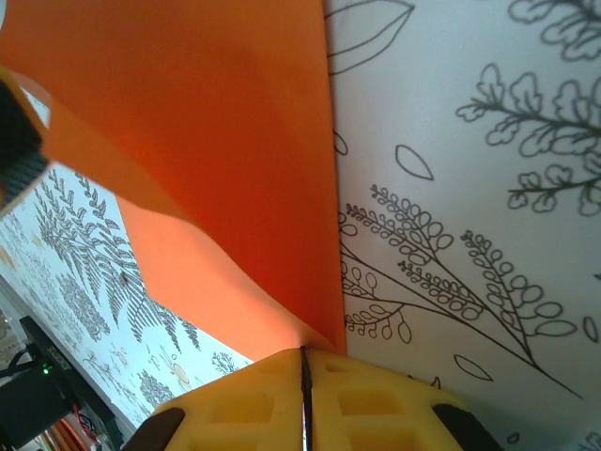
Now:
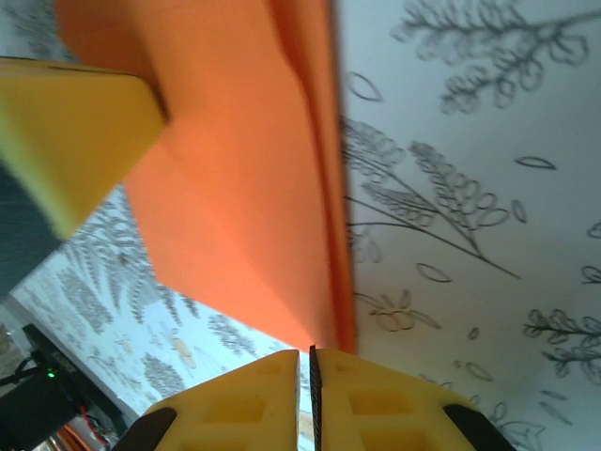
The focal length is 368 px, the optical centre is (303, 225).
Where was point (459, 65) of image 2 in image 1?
[538, 159]
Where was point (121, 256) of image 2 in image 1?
[123, 275]
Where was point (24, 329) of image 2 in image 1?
[21, 321]
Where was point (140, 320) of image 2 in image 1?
[139, 339]
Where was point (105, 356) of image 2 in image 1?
[101, 362]
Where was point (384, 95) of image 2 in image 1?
[439, 175]
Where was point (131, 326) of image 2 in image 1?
[129, 342]
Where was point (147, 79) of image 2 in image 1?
moved
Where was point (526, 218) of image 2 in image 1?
[598, 338]
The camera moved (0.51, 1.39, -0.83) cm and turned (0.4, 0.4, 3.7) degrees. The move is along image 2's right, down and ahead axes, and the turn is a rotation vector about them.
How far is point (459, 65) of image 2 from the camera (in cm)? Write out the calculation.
In image 1: (538, 159)
Lens distortion: small
With the camera's turn undone = (538, 159) rotated by (-0.4, -0.4, -3.7) degrees = (529, 147)
Disparity in y = 147 − 65 = 82 px
Pixels from centre = 147 − 225 = -78 px
Depth = (focal length × move down − pixels from centre × move ahead) ÷ disparity = (368 × 1.39 − (-78) × (-0.83)) ÷ 82 = (511.52 − 64.74) ÷ 82 = 446.78 ÷ 82 = 5.4 cm
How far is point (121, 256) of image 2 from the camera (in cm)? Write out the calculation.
In image 1: (123, 275)
Lens distortion: small
With the camera's turn undone = (123, 275) rotated by (-0.4, -0.4, -3.7) degrees = (123, 289)
Disparity in y = 289 − 256 = 33 px
Pixels from centre = 289 − 225 = 64 px
Depth = (focal length × move down − pixels from centre × move ahead) ÷ disparity = (368 × 1.39 − 64 × (-0.83)) ÷ 33 = (511.52 − (-53.12)) ÷ 33 = 564.64 ÷ 33 = 17.1 cm
